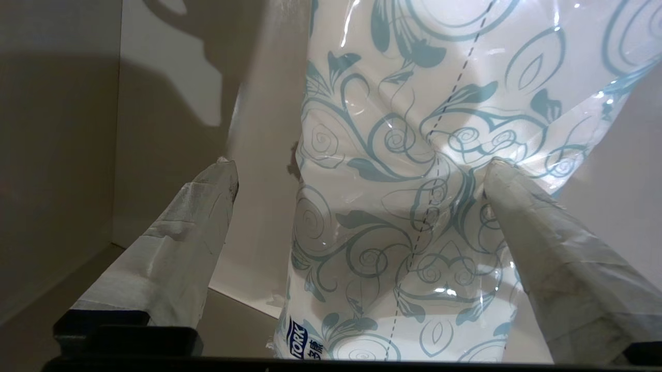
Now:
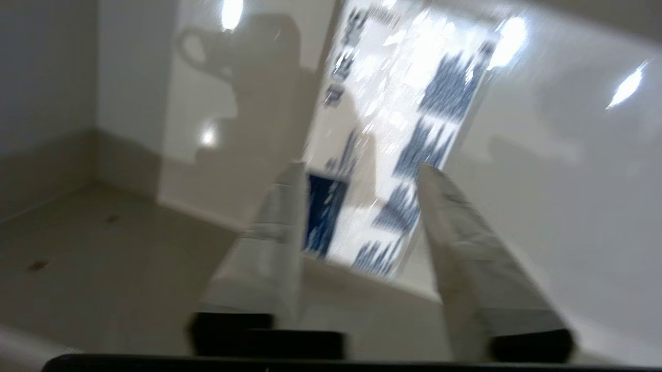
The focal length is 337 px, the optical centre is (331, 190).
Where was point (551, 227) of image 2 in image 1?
out of view
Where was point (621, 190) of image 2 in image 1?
out of view
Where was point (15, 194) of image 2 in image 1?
out of view
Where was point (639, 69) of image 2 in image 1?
out of view
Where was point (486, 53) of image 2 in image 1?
out of view
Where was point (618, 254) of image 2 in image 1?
out of view
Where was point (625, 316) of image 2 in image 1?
out of view
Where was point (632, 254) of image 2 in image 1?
out of view
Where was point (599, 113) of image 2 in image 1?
out of view
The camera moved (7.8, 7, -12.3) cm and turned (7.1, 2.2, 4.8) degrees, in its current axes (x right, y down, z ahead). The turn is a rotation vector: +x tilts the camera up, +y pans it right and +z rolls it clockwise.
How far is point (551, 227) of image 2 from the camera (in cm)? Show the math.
In image 1: out of view, so can't triangulate
Depth by eye ≈ 29.1 cm
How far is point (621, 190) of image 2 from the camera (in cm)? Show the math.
In image 1: out of view, so can't triangulate
Depth by eye ≈ 27.3 cm
